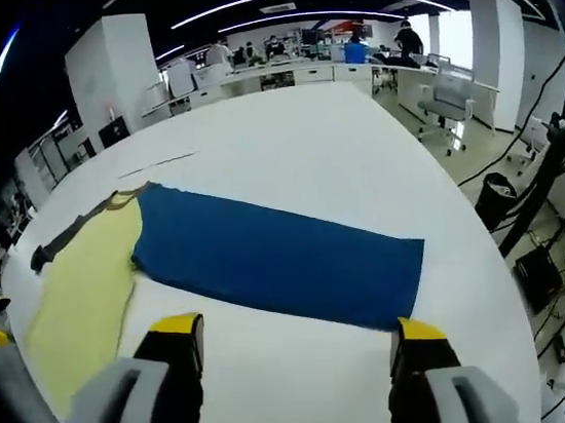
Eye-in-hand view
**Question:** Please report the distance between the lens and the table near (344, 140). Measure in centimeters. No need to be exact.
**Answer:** Looks like 38 cm.

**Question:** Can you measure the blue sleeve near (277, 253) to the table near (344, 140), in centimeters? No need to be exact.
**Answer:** Looks like 27 cm.

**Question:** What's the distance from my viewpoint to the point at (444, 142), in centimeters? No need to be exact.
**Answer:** 185 cm from the camera.

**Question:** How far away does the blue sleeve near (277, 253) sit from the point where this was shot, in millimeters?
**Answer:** Looks like 207 mm.

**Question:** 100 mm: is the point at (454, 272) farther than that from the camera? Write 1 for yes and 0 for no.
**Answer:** 1

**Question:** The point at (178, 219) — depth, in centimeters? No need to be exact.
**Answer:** The depth is 28 cm.

